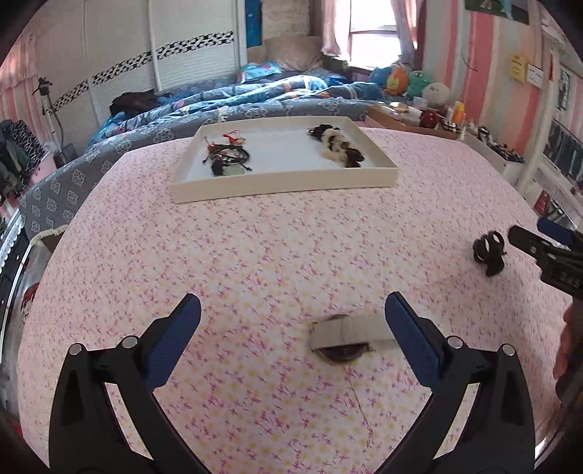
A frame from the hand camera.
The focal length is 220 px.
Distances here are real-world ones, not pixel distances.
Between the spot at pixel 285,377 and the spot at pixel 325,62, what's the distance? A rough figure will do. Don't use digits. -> two thousand five hundred sixty-five millimetres
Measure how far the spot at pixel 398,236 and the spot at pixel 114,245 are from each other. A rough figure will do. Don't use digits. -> three hundred sixty-nine millimetres
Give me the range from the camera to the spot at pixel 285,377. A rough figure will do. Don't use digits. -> one hundred forty-seven millimetres
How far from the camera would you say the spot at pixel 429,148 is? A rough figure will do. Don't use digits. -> four hundred forty-six millimetres
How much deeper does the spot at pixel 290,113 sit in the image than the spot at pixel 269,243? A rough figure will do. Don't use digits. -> four hundred ninety-five millimetres
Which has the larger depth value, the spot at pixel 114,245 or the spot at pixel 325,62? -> the spot at pixel 325,62
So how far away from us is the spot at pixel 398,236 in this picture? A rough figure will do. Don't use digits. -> two hundred fifty-one millimetres
